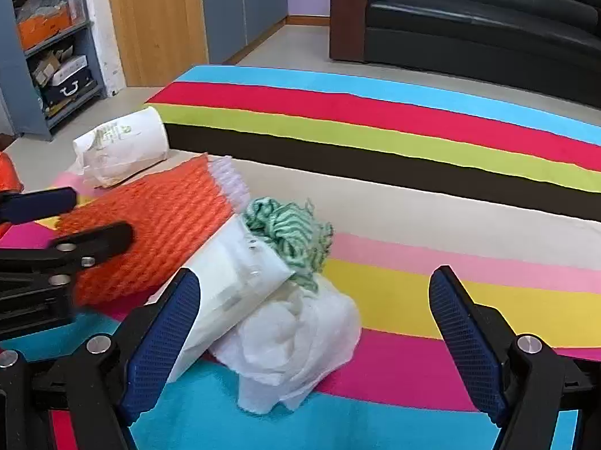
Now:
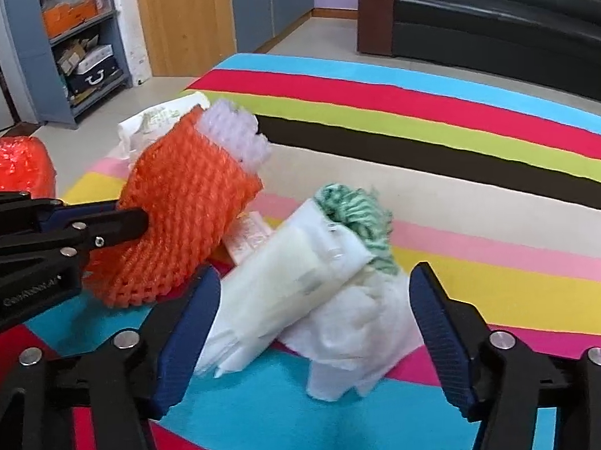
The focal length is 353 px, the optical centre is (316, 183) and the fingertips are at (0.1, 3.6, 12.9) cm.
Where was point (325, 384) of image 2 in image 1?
[254, 397]
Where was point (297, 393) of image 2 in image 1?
[231, 405]
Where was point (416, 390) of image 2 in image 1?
[349, 404]
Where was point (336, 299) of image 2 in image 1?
[257, 314]
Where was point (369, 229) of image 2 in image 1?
[291, 245]
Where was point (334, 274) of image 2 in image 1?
[252, 290]
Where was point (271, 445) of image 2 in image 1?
out of view
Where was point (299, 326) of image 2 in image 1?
[227, 339]
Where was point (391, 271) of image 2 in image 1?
[311, 287]
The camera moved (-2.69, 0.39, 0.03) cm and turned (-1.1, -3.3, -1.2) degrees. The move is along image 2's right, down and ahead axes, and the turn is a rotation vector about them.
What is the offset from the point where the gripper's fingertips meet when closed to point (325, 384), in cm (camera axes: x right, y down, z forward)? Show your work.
Match in image 1: (254, 397)
Lens distortion: too large to triangulate
Estimated depth ≈ 14.7 cm
Right of the camera ≈ 0.5 cm
Down from the camera ≈ 9.5 cm
Offset = (right, down, depth) − fingertips = (0.5, 9.5, 14.7) − (0.1, 3.6, 12.9) = (0.4, 5.9, 1.8) cm
Between the fingers? no
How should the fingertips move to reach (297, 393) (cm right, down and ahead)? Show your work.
Match in image 1: (231, 405)
Lens distortion: too large to triangulate
Estimated depth ≈ 15.1 cm
Right of the camera ≈ -0.9 cm
Down from the camera ≈ 10.3 cm
Offset = (right, down, depth) − fingertips = (-0.9, 10.3, 15.1) − (0.1, 3.6, 12.9) = (-1.0, 6.7, 2.2) cm
Between the fingers? no
